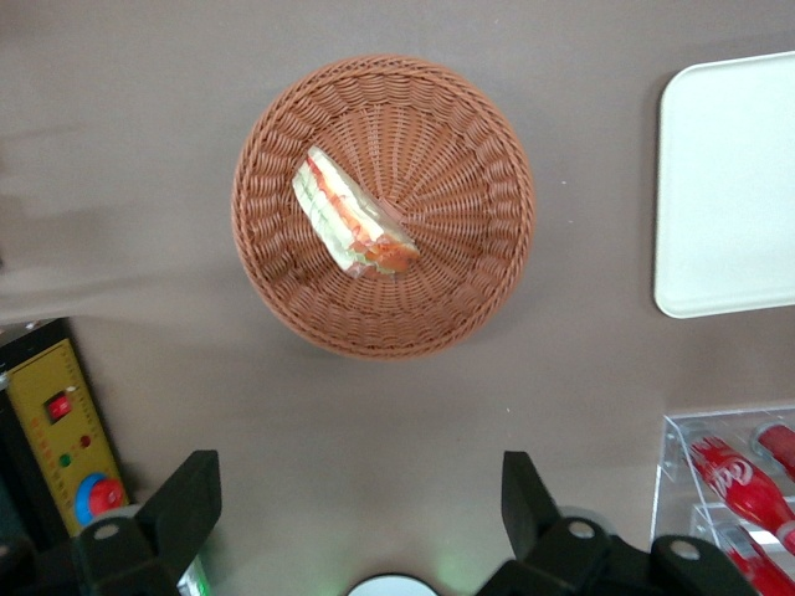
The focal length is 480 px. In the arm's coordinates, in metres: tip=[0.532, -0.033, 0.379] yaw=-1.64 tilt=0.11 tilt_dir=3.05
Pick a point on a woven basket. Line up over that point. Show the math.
Woven basket: pixel (404, 124)
Where the gripper would land: (387, 269)
Gap right in the image ~ 0.019 m
Gap up in the image ~ 0.137 m
Image right, in the arm's axes = (cos(yaw), sin(yaw)) = (cos(-1.64), sin(-1.64)) = (-0.069, -0.998)
Image up, in the arm's axes = (-sin(yaw), cos(yaw)) = (0.998, -0.069)
Move = gap right * image right + gap up * image up = 0.019 * (-0.069, -0.998) + 0.137 * (0.998, -0.069) = (0.135, -0.028) m
Goal = tip + move = (0.532, -0.033) + (0.135, -0.028) = (0.667, -0.061) m
Distance to move = sqrt(0.135**2 + (-0.028)**2) = 0.138 m
Lined up before moving (within 0.02 m)? 0.138 >= 0.02, so no
